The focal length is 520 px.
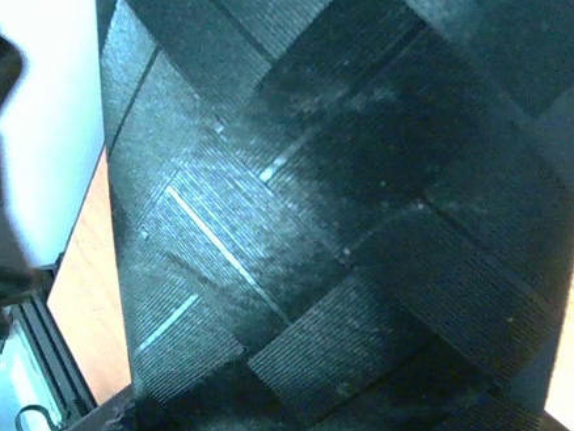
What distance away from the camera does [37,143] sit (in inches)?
23.04

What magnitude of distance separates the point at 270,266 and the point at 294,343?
0.010 meters

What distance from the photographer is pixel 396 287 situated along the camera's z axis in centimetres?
5.8

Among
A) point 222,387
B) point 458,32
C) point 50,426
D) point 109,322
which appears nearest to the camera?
point 458,32

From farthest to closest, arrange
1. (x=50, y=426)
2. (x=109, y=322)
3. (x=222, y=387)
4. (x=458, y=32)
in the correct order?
(x=50, y=426) > (x=109, y=322) > (x=222, y=387) > (x=458, y=32)

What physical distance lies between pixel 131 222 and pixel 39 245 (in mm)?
650

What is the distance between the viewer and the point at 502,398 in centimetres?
5.9

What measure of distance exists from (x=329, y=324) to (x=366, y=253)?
1.1 centimetres

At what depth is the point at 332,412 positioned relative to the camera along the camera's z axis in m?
0.065

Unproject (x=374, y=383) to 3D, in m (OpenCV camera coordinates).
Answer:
(0.011, 0.020, 0.061)

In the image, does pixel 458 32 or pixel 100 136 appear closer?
pixel 458 32

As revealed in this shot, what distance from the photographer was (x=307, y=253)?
63 mm

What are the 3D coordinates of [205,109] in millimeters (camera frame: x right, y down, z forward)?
(-10, -13, 62)

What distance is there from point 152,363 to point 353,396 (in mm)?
32

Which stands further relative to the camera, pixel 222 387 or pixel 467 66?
pixel 222 387

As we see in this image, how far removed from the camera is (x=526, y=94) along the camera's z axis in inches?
2.00

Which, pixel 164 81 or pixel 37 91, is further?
pixel 37 91

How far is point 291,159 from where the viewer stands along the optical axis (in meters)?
0.061

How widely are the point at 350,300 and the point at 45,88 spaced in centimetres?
58.3

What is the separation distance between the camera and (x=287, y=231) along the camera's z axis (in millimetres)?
63

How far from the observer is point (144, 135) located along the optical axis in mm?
66

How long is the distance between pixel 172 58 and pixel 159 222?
0.021 m

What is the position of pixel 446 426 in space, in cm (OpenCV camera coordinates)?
(1.9, 2.5, 6.0)
